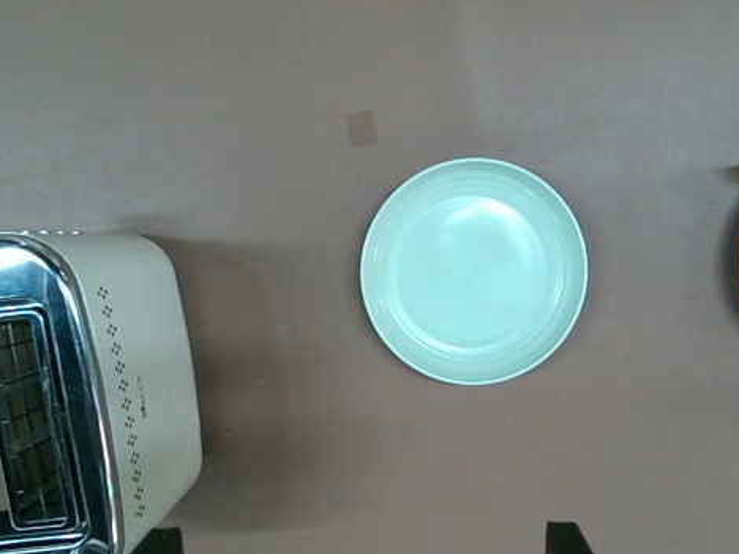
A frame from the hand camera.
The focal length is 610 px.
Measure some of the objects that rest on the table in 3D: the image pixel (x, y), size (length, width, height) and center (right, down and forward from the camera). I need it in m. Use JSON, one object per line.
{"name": "mint green plate", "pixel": [474, 270], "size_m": [0.197, 0.197, 0.019], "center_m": [0.094, -0.004, 0.551]}

